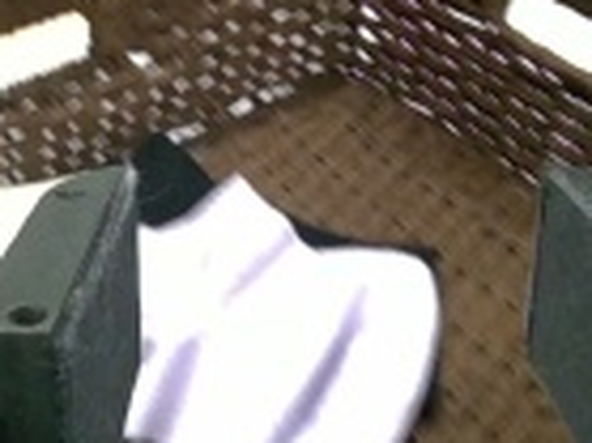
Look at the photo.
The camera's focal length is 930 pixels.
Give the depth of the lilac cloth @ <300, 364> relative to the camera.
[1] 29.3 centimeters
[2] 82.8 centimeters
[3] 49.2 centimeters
[1]

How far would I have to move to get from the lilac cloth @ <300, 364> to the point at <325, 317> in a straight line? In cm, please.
1.8 centimeters

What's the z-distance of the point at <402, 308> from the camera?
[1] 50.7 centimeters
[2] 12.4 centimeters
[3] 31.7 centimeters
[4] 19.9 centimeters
[3]

